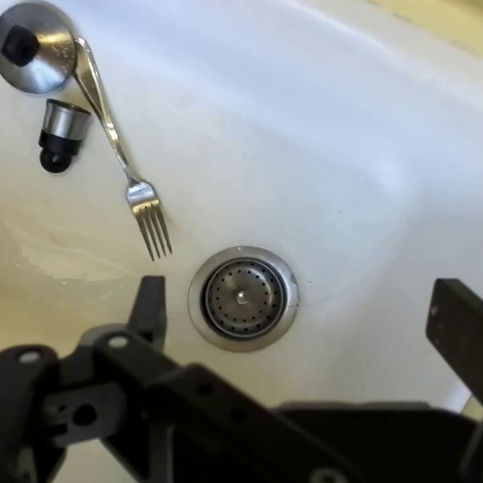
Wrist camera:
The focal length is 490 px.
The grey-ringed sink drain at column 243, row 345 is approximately 112 millimetres in width.
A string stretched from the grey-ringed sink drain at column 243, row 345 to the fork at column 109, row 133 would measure 250 millimetres.
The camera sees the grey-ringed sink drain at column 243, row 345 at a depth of 509 millimetres.
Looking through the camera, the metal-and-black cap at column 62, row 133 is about 429 millimetres away.
